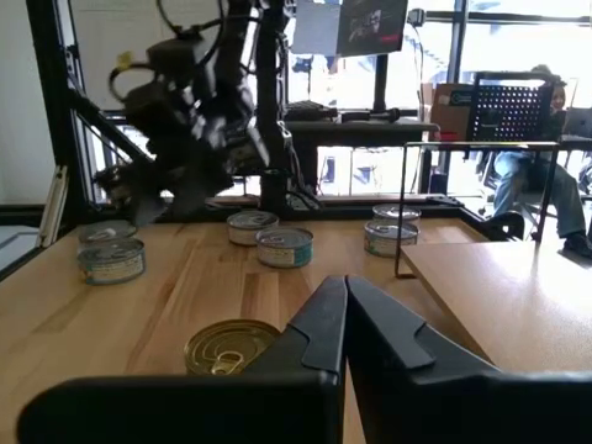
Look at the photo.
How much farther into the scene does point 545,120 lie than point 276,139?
162.8 cm
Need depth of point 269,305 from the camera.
47.4 cm
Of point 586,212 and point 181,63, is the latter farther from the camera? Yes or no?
no
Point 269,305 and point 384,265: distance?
19.4 cm
